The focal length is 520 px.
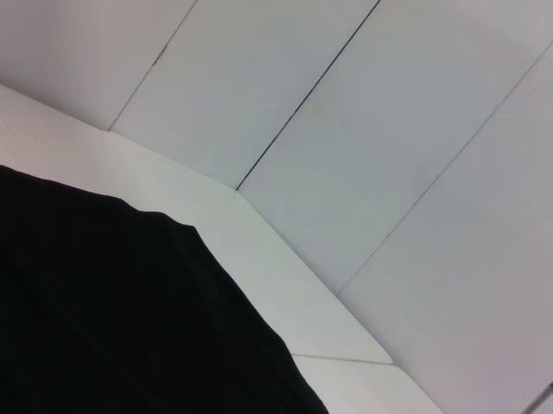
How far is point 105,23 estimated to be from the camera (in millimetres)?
872

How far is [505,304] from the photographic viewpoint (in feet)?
2.940

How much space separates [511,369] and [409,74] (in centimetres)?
59.0

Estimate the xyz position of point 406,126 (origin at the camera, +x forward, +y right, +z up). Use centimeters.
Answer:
(106.7, 27.4, 17.0)

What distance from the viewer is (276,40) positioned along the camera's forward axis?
1085 mm

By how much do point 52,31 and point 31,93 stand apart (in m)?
0.108

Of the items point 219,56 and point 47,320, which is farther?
point 219,56

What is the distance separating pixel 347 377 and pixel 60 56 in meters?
0.674

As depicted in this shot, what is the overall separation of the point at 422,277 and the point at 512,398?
0.247m

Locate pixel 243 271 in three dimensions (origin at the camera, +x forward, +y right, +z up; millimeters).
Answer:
(840, -44, -98)

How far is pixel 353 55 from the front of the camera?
1172 millimetres

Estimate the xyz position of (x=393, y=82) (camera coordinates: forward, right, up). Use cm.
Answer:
(110.2, 25.6, 26.7)

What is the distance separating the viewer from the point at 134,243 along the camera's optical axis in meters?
0.639

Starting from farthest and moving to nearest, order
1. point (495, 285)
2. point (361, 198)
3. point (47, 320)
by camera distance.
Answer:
point (361, 198) → point (495, 285) → point (47, 320)

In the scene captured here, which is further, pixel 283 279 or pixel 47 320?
pixel 283 279

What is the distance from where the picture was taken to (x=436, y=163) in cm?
101.5

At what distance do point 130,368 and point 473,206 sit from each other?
0.719 meters

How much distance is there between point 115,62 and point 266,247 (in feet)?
1.440

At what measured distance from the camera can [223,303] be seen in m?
0.664

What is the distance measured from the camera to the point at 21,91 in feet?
2.804

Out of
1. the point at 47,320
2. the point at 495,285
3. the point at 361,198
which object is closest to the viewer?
the point at 47,320

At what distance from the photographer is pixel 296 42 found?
1.117 meters
